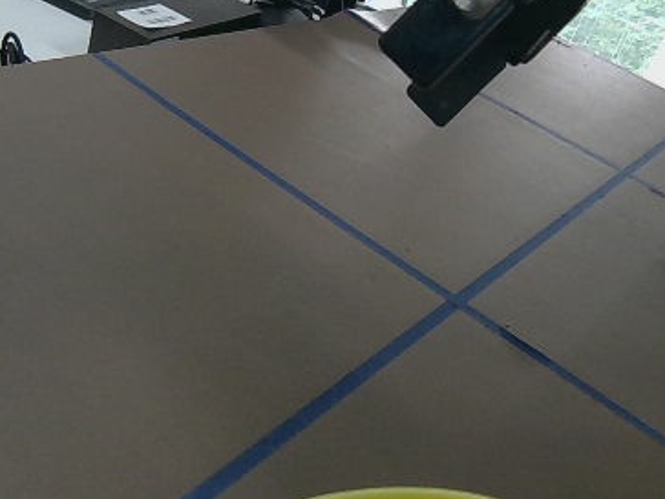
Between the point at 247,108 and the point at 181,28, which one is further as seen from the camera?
the point at 181,28

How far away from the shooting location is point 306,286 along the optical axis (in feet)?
1.869

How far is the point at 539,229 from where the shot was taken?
2.438 feet

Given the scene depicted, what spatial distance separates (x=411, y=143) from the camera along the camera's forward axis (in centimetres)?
80.2

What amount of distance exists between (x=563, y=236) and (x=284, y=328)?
32.4 centimetres

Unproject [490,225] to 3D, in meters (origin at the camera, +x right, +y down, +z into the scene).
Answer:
(0.134, -0.020, 0.721)

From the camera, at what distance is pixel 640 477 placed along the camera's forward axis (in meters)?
0.521

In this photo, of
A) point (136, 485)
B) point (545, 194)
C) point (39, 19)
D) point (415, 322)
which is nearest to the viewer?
point (136, 485)

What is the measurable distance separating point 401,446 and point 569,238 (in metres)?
0.341

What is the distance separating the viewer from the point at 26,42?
0.914 m

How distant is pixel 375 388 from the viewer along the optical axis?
510 mm

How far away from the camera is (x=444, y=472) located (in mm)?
473

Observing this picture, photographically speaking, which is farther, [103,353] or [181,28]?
[181,28]

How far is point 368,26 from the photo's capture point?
1.031 meters

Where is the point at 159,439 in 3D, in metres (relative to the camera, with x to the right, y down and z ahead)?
(-0.086, 0.095, 0.429)

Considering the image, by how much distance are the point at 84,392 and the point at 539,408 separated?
280mm

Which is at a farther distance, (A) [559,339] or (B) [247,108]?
(B) [247,108]

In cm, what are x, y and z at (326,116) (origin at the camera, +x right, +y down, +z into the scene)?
(-0.6, -12.5, 79.0)

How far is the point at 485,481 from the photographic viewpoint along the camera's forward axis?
476 mm

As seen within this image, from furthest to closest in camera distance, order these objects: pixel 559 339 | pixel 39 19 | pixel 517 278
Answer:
pixel 39 19 > pixel 517 278 > pixel 559 339

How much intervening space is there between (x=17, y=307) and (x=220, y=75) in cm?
37.9

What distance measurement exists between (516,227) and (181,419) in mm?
389

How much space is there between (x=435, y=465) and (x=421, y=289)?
162 millimetres
